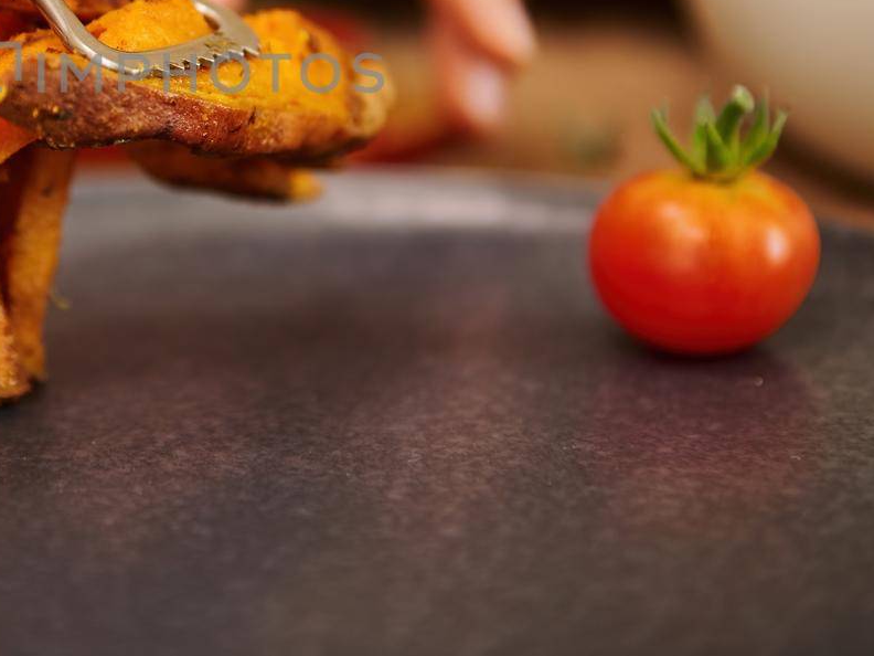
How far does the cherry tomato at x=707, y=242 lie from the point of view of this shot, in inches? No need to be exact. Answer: 15 in.
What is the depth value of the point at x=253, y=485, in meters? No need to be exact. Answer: 0.34 m.
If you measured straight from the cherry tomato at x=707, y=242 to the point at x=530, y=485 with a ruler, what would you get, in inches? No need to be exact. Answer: 3 in.
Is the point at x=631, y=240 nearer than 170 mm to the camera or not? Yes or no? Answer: No.
